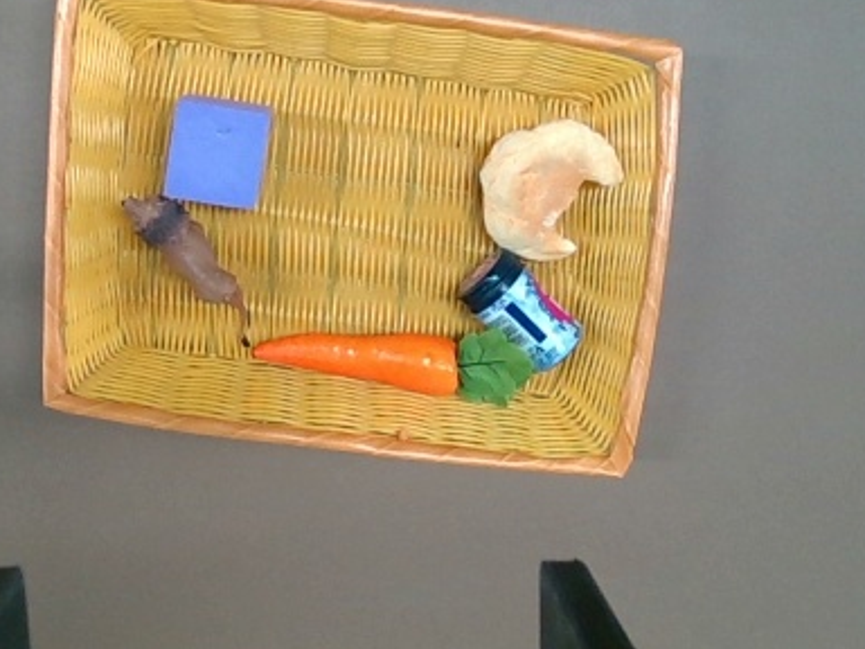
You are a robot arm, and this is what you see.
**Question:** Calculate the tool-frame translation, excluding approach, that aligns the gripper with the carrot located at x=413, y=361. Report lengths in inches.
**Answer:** 2.4 inches right, 2.4 inches down.

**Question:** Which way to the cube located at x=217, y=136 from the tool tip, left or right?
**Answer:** Left.

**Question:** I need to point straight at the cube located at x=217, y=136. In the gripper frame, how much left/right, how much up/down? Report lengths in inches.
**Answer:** 2.5 inches left, 3.6 inches up.

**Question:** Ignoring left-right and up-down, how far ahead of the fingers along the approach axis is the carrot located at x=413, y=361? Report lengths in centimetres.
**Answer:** 42.7 centimetres.

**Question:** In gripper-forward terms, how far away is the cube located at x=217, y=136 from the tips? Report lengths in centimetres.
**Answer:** 38.8 centimetres.

